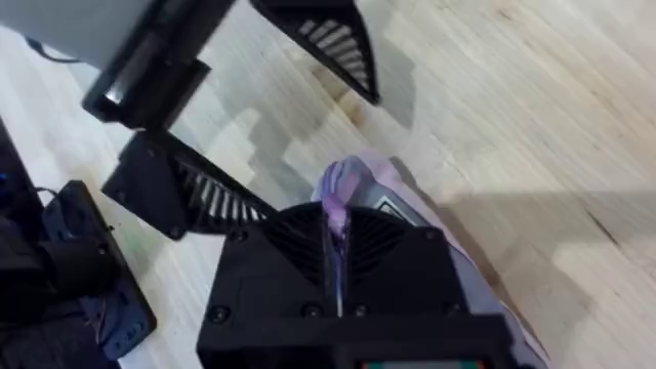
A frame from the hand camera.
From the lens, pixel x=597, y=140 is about 26.8 centimetres away.
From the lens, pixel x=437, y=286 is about 12.1 centimetres away.
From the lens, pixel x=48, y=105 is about 47.5 centimetres away.
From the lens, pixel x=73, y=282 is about 36.6 centimetres away.
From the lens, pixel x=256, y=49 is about 37.2 centimetres away.
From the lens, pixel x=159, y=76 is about 20.4 centimetres away.
